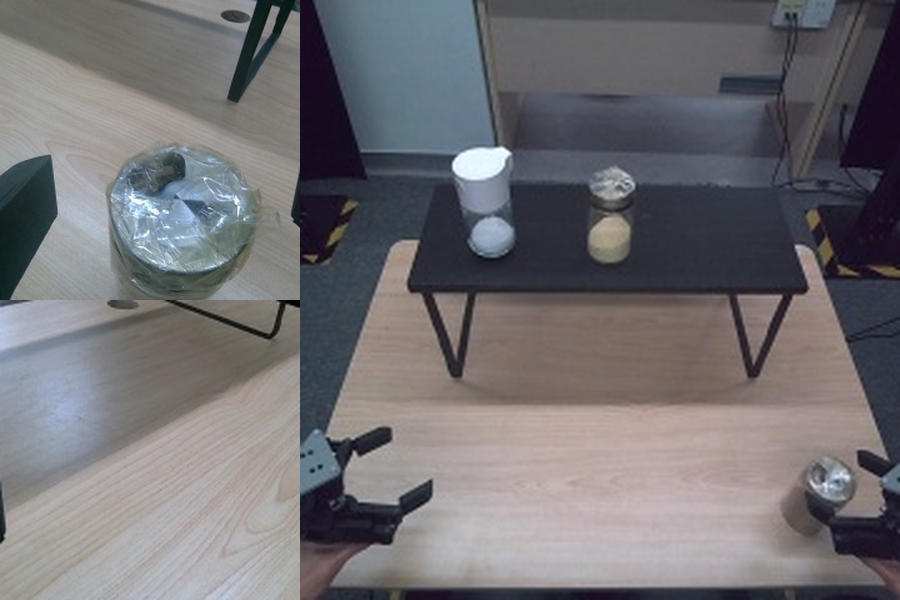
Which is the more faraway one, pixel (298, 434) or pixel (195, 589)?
Pixel (298, 434).
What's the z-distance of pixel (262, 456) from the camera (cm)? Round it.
Around 42 cm.
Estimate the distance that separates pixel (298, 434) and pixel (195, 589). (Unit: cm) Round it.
Around 25 cm.
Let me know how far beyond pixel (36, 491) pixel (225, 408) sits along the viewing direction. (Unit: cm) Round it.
Around 14 cm.
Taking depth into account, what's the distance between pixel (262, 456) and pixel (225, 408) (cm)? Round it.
Around 9 cm.
